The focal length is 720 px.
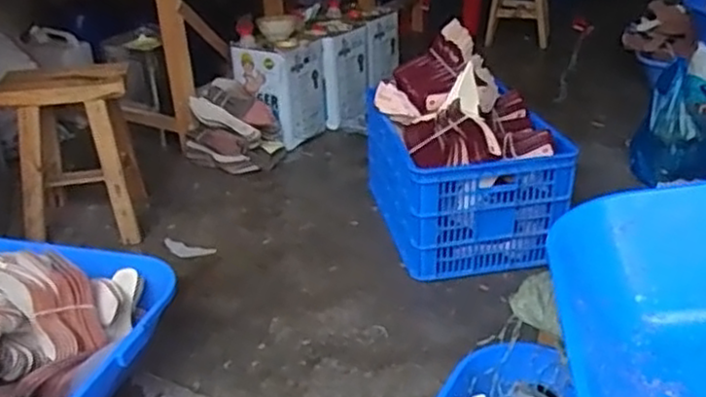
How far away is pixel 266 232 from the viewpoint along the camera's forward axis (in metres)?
2.005

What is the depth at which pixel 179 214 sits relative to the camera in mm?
2134

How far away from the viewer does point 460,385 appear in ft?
3.660

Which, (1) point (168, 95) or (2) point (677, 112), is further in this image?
(1) point (168, 95)

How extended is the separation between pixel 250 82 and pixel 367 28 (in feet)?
1.751

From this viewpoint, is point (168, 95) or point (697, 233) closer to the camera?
point (697, 233)

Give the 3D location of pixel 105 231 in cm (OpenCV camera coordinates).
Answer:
(-70.7, 9.3, 204.2)

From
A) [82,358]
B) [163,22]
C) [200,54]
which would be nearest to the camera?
[82,358]

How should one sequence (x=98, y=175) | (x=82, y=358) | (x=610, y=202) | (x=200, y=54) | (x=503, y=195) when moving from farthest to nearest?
(x=200, y=54) → (x=98, y=175) → (x=503, y=195) → (x=82, y=358) → (x=610, y=202)

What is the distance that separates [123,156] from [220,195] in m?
0.315

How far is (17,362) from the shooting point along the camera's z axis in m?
1.227

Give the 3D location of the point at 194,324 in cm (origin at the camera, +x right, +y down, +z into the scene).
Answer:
(-36.3, 28.9, 164.3)

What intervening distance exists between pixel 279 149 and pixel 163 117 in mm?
490

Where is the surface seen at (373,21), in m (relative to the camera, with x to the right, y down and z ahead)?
(0.080, -0.674, 2.730)

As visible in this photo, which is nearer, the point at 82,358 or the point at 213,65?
the point at 82,358

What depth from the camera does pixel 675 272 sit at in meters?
0.920

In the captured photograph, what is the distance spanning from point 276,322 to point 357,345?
0.669ft

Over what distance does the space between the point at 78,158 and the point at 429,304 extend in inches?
61.33

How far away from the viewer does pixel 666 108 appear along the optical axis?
2044 millimetres

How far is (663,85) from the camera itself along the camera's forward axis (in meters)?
2.052

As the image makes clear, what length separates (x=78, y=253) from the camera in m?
1.463

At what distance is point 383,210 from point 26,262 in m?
0.962

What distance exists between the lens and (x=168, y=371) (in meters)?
1.500
